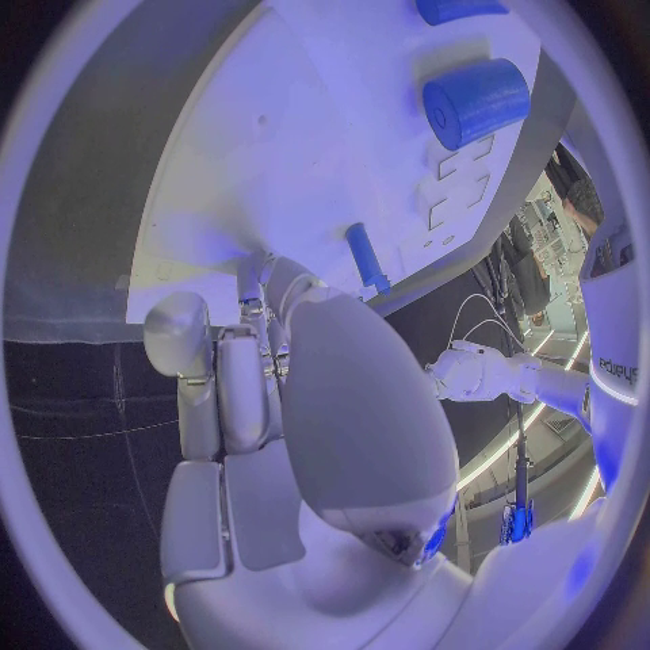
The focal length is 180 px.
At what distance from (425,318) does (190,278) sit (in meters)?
0.78

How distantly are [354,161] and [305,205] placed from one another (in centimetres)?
4.1

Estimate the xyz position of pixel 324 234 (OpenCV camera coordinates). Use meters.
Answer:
(0.005, -0.063, 0.154)

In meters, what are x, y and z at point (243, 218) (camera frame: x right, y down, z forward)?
(-0.050, -0.056, 0.108)

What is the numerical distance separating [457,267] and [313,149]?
0.58 metres

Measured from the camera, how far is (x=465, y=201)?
127 mm

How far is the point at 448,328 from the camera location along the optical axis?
0.64 m

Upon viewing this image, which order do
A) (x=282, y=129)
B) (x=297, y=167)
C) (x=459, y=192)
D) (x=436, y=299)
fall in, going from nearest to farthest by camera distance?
(x=282, y=129) → (x=297, y=167) → (x=459, y=192) → (x=436, y=299)

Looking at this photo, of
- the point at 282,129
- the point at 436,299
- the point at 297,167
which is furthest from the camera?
the point at 436,299

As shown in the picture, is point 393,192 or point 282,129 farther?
point 393,192

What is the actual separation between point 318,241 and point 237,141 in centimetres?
10.1

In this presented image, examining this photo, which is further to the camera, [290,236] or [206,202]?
[290,236]

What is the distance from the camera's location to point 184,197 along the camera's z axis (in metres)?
0.07

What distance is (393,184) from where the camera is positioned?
0.12 m

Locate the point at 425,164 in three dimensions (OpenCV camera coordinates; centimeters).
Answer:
(8.4, -10.0, 10.8)

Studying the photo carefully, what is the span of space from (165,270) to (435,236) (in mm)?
303

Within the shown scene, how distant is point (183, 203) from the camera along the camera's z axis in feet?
0.26

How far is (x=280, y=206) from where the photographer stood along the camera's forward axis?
0.11 m

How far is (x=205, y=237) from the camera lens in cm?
10.6

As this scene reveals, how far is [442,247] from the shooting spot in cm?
25.4

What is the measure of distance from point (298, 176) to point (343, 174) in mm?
30

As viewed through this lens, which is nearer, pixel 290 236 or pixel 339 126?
pixel 339 126

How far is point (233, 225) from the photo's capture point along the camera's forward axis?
109 millimetres
